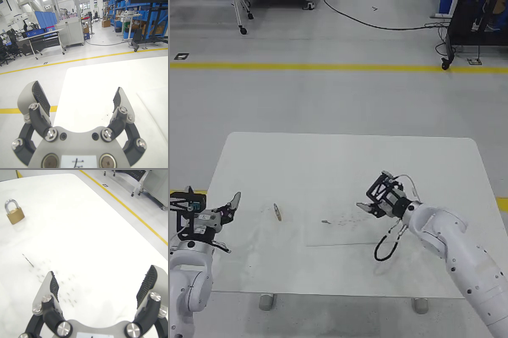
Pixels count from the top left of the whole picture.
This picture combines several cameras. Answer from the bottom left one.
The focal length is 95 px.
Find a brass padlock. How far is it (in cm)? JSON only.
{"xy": [15, 213], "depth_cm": 24.5}
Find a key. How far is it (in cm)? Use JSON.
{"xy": [28, 260], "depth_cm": 22.4}
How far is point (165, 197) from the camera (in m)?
2.32
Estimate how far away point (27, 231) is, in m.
0.26
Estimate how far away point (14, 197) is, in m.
0.31
